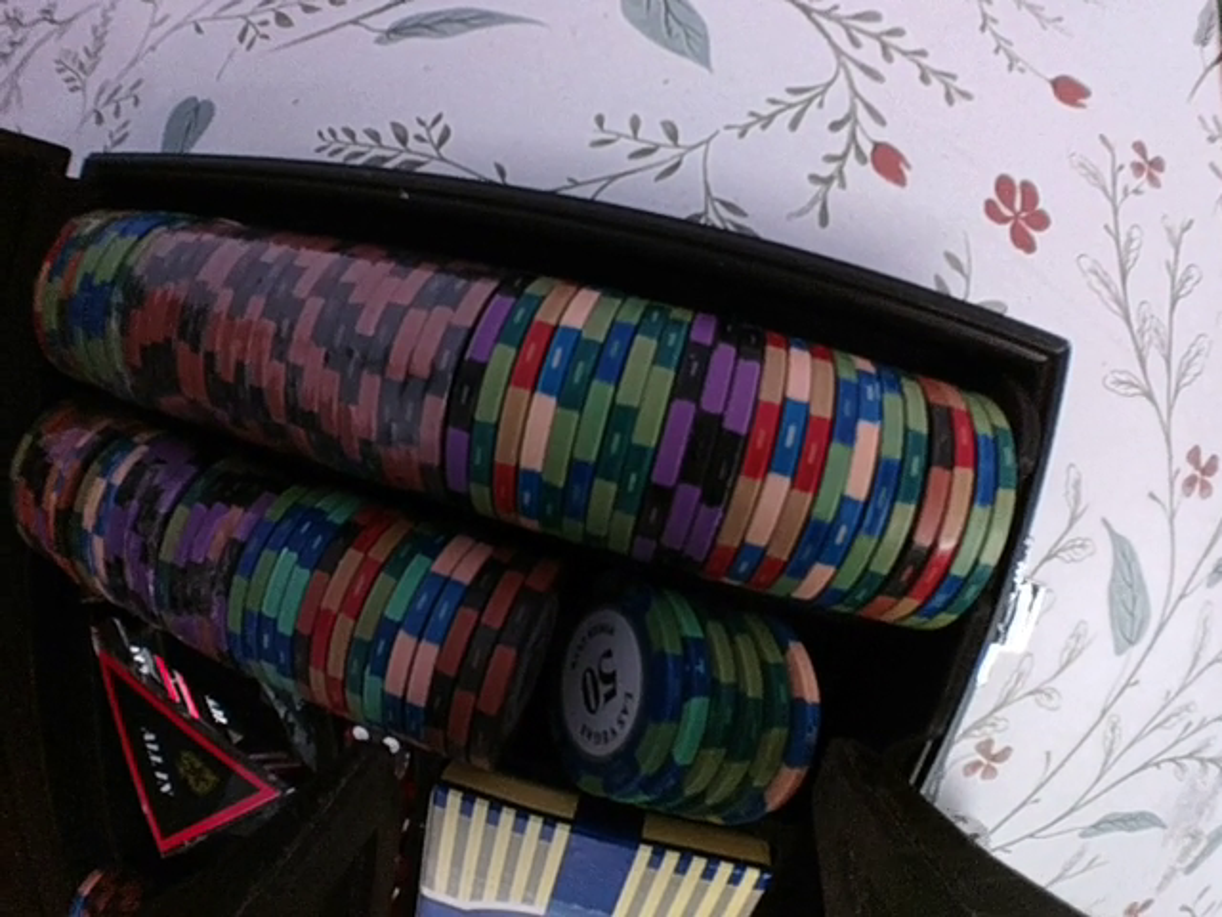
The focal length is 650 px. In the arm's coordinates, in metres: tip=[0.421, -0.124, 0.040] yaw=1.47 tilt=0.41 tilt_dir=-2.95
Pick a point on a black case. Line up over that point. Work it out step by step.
Black case: at (892, 682)
Where the gripper would land: (608, 775)
Offset right in the image ≈ 0.046 m
Offset up in the image ≈ 0.014 m
Image right, in the arm's axes = (cos(yaw), sin(yaw)) = (cos(1.47), sin(1.47)) = (0.101, 0.995)
Image up, in the arm's axes = (-sin(yaw), cos(yaw)) = (-0.995, 0.101)
Move = offset right × image right + offset up × image up = 0.046 × (0.101, 0.995) + 0.014 × (-0.995, 0.101) = (-0.009, 0.047) m
Target = tip + move = (0.421, -0.124) + (-0.009, 0.047) = (0.412, -0.077) m
Length of the move = √((-0.009)² + 0.047²) = 0.048 m
Lined up before moving (within 0.02 m)? 0.048 ≥ 0.02, so no
